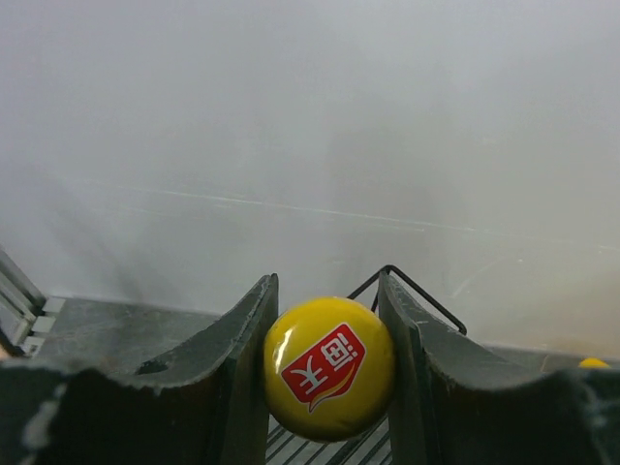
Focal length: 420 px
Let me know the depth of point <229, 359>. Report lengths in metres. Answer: 0.079 m.
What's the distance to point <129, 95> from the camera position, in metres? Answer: 0.334 m.
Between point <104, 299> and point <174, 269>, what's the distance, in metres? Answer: 0.153 m.
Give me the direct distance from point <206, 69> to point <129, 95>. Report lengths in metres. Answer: 0.072 m.
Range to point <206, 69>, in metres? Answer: 0.309 m.
